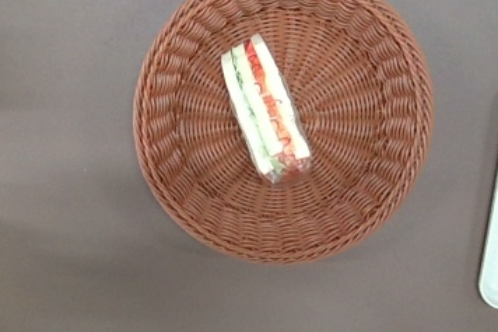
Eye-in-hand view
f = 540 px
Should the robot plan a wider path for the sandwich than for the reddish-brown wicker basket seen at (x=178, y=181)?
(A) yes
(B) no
B
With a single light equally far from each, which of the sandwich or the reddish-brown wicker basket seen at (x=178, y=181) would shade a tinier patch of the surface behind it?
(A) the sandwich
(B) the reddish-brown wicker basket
A
